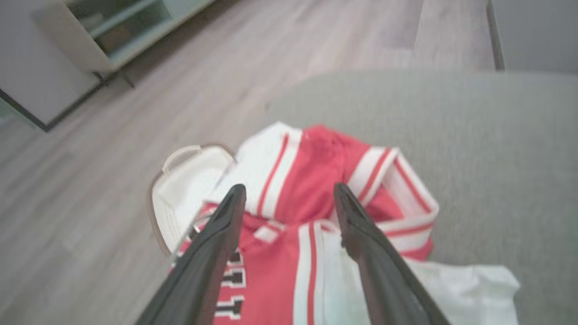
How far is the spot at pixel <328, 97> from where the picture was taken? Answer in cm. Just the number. 28.7
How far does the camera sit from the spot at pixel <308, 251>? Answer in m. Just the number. 0.120
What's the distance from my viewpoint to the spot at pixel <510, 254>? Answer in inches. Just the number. 5.2
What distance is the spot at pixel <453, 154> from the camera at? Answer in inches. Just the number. 7.4
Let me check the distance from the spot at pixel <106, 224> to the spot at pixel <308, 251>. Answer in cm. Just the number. 92.9
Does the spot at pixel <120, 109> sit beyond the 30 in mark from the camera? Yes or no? Yes
